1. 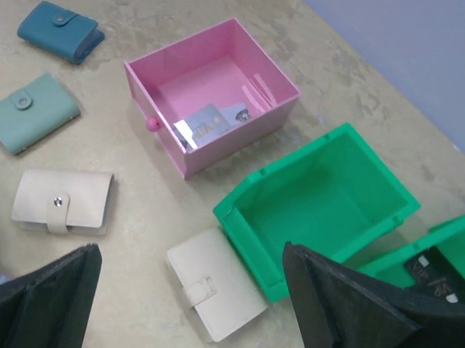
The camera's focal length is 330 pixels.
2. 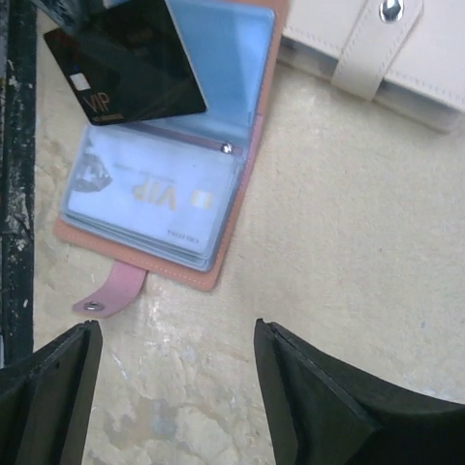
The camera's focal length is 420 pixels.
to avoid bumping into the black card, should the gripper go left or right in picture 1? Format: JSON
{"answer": "left"}
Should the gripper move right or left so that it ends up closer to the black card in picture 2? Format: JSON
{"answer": "left"}
